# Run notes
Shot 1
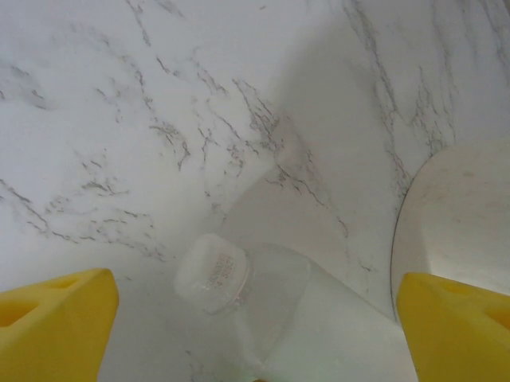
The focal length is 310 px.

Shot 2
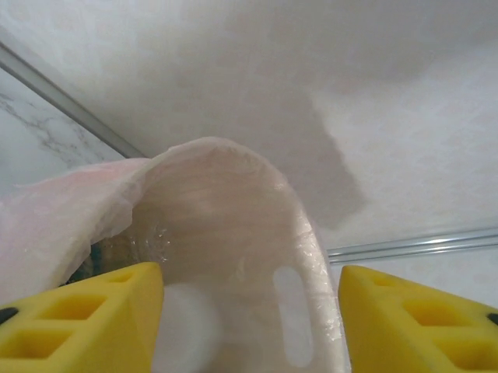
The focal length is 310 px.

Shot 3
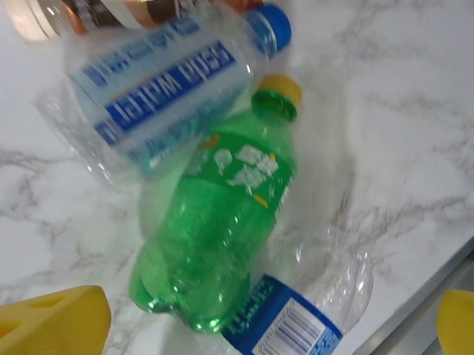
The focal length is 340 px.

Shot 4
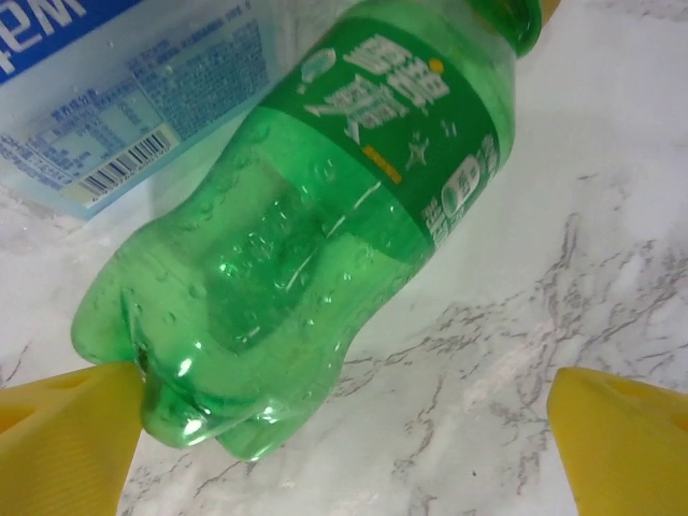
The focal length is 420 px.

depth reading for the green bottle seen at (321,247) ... 0.087 m
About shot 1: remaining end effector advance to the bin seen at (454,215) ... 0.113 m
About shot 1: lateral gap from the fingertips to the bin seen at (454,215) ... right by 0.137 m
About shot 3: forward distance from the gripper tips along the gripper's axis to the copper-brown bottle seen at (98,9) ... 0.159 m
